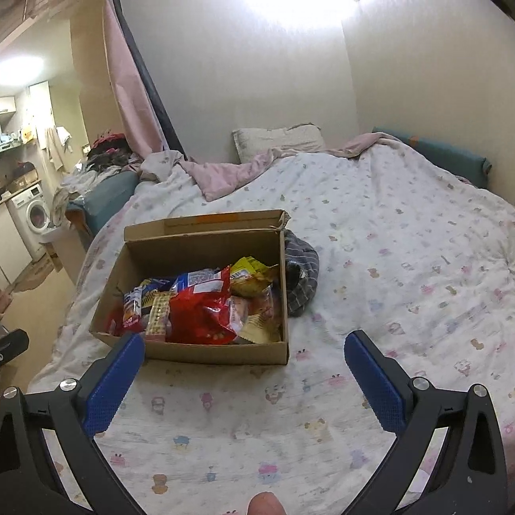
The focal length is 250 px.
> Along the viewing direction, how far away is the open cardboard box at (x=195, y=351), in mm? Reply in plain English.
The distance between the lens and the open cardboard box at (x=195, y=351) is 287 millimetres.
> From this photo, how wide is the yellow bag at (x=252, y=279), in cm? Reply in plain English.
The yellow bag at (x=252, y=279) measures 6.2 centimetres across.
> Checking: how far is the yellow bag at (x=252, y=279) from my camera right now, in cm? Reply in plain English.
The distance between the lens and the yellow bag at (x=252, y=279) is 35.9 centimetres.
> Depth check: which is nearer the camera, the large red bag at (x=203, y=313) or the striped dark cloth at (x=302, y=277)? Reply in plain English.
Between the striped dark cloth at (x=302, y=277) and the large red bag at (x=203, y=313), the nearer to the camera turns out to be the large red bag.
